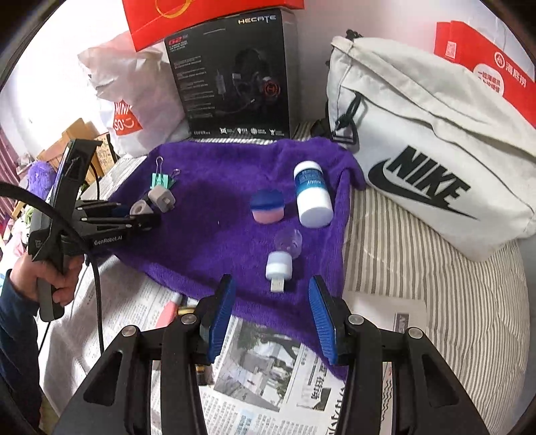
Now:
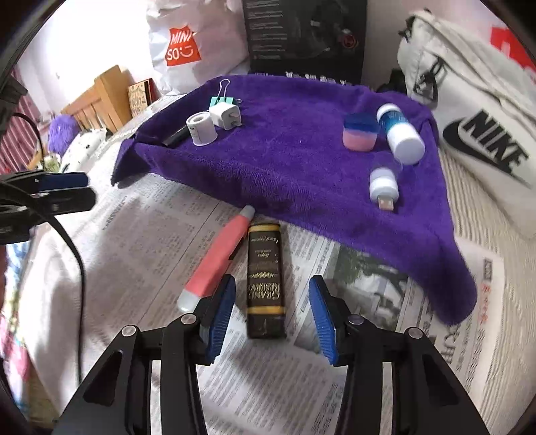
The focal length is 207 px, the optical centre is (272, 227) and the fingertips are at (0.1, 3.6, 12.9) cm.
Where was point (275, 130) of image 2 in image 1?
[202, 210]
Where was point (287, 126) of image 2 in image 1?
[212, 203]
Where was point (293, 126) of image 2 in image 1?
[217, 202]
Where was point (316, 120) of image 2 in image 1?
[239, 191]
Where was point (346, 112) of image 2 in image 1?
[266, 177]
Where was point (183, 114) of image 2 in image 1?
[132, 192]
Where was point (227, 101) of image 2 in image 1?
[163, 179]
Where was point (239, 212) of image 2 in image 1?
[172, 297]
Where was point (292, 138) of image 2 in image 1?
[214, 219]
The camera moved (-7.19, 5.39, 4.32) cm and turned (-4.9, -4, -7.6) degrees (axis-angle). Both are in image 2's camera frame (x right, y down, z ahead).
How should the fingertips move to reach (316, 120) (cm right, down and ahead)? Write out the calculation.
Match in image 1: (239, 191)
Lens distortion: too large to triangulate
Depth ≈ 21.9 cm
Right of the camera ≈ 5.3 cm
Down from the camera ≈ -12.8 cm
From the fingertips = (right, down, depth) - fingertips = (5.3, -12.8, 21.9) - (0.1, 3.6, 12.9) = (5.2, -16.4, 9.0) cm
Between the fingers? no
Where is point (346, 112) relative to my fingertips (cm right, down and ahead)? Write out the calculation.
Match in image 1: (266, 177)
Lens distortion: too large to triangulate
Depth ≈ 22.5 cm
Right of the camera ≈ 9.6 cm
Down from the camera ≈ -14.9 cm
From the fingertips = (right, down, depth) - fingertips = (9.6, -14.9, 22.5) - (0.1, 3.6, 12.9) = (9.5, -18.5, 9.6) cm
Between the fingers? no
